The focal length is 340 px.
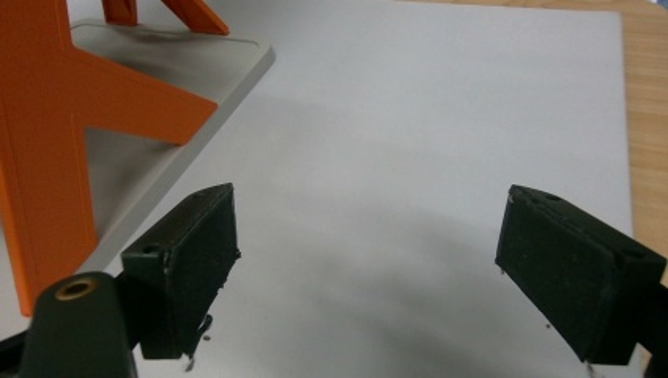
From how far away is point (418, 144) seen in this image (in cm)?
19.6

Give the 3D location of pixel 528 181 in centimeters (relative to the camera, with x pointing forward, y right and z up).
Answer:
(17.2, 9.8, 0.3)

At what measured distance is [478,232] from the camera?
15.9 cm

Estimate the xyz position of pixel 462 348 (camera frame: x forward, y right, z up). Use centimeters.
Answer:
(13.1, 5.0, -6.2)

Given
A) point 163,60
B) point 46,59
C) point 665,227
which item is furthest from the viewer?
point 163,60

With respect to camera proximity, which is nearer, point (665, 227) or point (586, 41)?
point (665, 227)

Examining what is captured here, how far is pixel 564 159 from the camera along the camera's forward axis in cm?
17.7

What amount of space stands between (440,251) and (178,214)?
11.6 cm

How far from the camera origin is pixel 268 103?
234 mm

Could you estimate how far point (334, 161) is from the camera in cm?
19.6

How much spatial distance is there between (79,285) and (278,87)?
0.20m

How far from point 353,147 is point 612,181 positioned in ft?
0.43

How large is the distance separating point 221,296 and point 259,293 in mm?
18

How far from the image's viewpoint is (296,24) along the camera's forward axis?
294mm

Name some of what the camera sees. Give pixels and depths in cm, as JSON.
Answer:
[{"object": "orange leg", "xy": [48, 126], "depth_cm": 13.5}]

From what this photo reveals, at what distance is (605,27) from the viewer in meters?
0.24

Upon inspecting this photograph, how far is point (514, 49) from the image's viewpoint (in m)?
0.23
